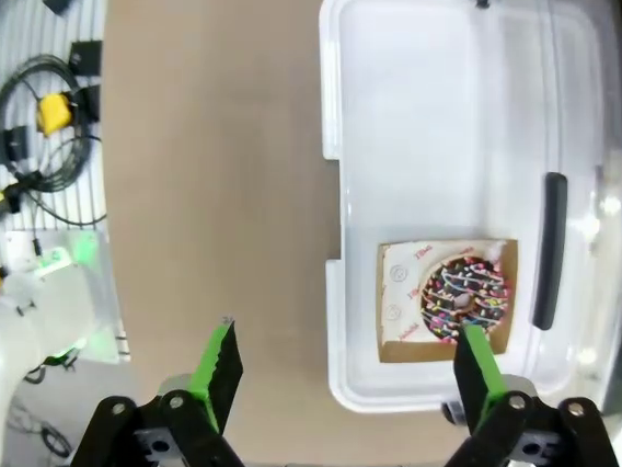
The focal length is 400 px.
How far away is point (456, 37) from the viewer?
347 mm

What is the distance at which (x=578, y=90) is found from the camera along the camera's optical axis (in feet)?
1.12

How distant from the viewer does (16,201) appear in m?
0.55

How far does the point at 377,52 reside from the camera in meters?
0.36

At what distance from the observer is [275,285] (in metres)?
0.42

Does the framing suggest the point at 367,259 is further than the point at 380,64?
Yes

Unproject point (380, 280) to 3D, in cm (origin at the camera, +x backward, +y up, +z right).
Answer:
(-39.6, -4.7, 7.0)

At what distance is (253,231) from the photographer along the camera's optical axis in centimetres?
41.1

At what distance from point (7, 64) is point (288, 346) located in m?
0.71

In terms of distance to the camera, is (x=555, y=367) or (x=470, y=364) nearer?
(x=470, y=364)

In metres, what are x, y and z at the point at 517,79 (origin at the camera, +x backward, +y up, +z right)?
(-0.350, 0.158, 0.211)

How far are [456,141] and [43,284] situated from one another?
1.905 ft

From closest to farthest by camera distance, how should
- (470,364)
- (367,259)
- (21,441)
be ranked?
(470,364) → (367,259) → (21,441)

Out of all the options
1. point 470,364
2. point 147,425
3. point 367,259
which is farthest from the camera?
point 367,259

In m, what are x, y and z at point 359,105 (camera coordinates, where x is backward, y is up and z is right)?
(-0.370, 0.123, 0.047)

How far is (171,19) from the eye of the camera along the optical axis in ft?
1.23

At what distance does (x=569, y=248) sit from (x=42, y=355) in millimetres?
691

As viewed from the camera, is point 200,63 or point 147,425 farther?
point 200,63

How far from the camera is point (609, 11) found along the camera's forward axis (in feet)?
0.99

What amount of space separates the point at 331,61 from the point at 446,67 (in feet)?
0.38

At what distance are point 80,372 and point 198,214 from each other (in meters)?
1.62

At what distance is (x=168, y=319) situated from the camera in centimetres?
44.1

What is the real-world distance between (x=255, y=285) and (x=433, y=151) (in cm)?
23.0
